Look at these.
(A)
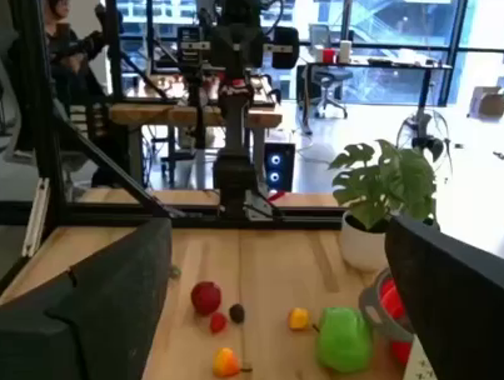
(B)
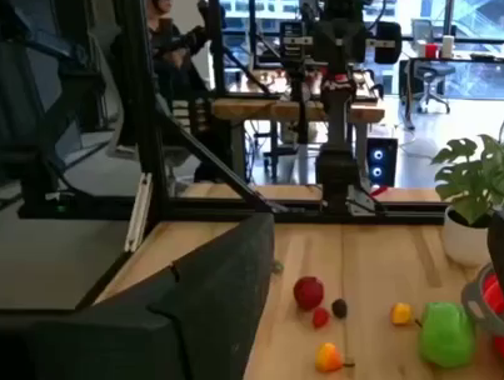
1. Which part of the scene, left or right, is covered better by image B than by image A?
left
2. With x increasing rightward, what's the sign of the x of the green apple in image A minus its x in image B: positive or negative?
negative
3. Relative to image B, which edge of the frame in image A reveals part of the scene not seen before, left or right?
right
